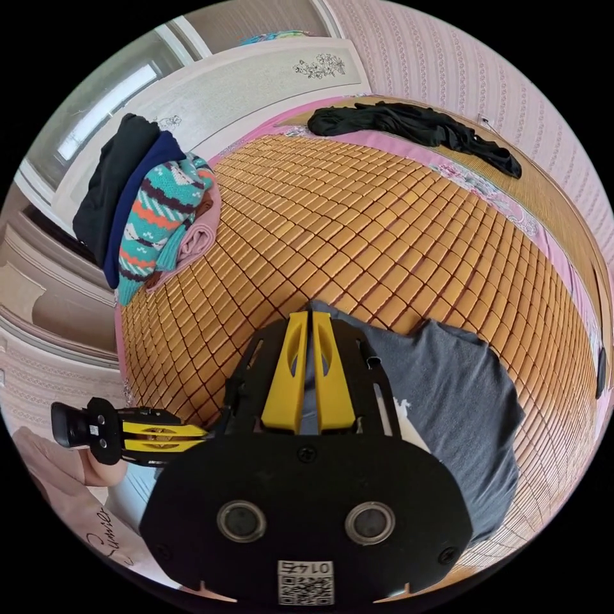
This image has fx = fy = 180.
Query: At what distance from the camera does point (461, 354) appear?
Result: Somewhere near 15 centimetres.
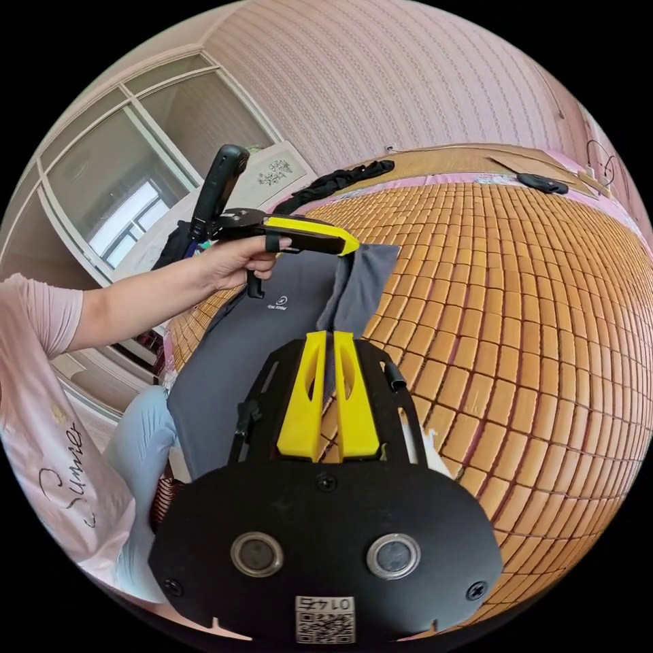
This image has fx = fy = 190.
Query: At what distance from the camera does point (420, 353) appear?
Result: Somewhere near 17 centimetres.
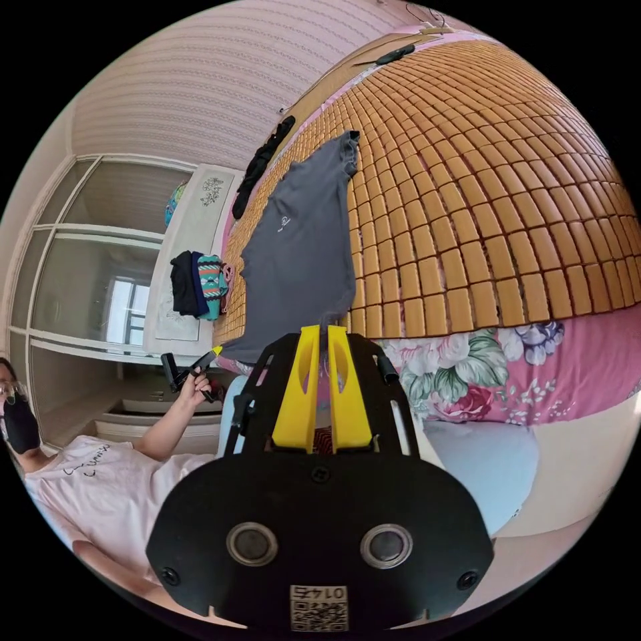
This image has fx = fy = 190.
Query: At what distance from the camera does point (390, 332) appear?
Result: Somewhere near 19 centimetres.
